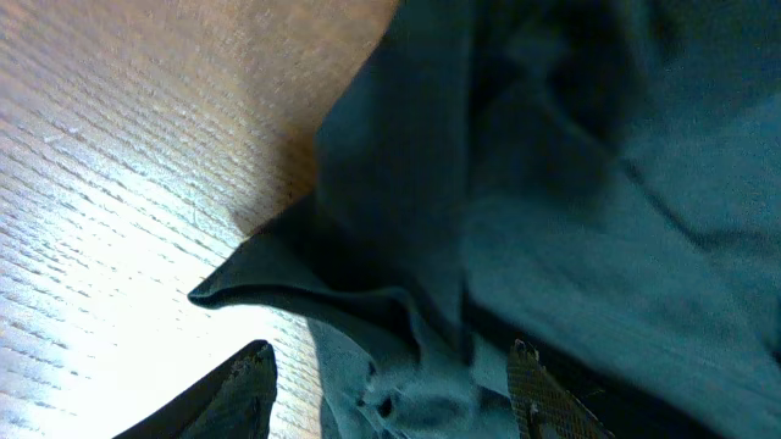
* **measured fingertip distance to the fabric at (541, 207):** 90 mm.
